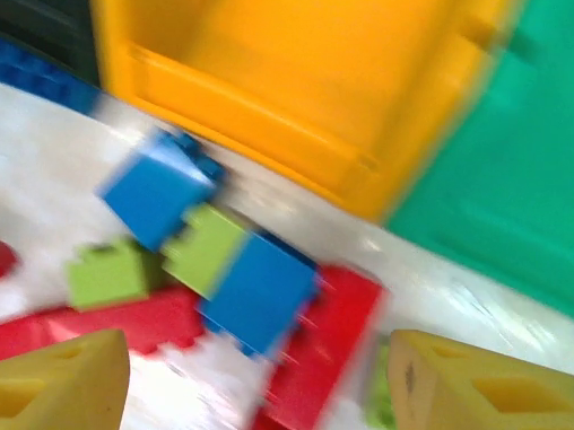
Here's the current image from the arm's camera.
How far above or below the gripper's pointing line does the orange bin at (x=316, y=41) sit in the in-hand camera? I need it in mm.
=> 43 mm up
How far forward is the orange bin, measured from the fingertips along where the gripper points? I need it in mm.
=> 140 mm
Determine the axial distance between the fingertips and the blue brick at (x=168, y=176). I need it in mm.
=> 93 mm
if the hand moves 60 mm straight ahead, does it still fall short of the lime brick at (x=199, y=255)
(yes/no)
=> yes
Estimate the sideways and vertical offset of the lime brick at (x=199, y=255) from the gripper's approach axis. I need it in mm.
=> 22 mm left, 28 mm down
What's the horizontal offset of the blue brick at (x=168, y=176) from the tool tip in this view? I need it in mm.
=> 35 mm left
